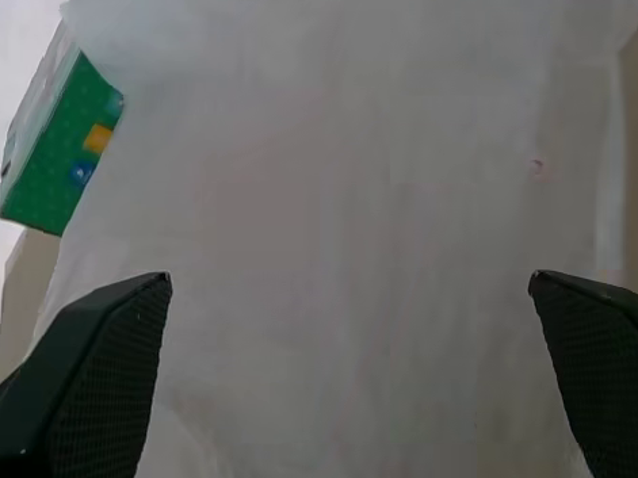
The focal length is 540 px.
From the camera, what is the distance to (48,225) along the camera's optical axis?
351 mm

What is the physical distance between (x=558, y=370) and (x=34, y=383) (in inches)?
3.23

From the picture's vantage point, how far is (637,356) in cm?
7.1

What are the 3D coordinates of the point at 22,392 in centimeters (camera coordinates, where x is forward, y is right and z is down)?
(5.9, -3.4, 1.7)

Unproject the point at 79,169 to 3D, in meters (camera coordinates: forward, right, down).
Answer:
(0.332, -0.151, -0.044)

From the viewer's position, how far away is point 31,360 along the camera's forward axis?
0.209ft

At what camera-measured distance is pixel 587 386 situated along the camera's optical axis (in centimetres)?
8.3

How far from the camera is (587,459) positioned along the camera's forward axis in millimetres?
84

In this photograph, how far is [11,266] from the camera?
59.8 centimetres

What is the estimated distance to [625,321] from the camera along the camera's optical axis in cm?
7.4

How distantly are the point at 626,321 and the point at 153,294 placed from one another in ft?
0.24

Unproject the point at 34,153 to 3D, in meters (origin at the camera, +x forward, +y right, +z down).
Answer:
(0.319, -0.173, -0.052)

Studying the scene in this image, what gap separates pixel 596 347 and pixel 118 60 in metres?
0.29

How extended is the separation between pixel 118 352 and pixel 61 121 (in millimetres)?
284

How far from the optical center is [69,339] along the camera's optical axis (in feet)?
0.22

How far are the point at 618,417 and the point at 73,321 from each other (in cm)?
7.7

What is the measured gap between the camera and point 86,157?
0.33 metres
